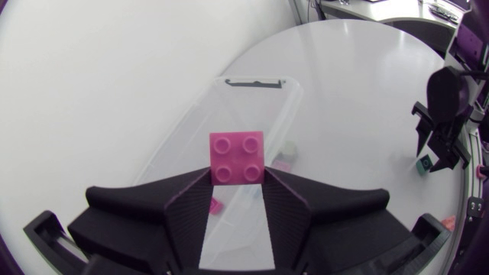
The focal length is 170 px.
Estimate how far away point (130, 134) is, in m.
0.490
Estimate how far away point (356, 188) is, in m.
0.249
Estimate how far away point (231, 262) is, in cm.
25.6
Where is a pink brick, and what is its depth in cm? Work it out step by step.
Pixel: (237, 147)
Edge pixels: (235, 132), (238, 184)
Apparent size = √((238 − 235)² + (184 − 132)²) = 52 px
Real size ≈ 3.0 cm
Distance from the camera = focal length × real size / apparent size = 170 × 3.0 / 52 = 9.8 cm
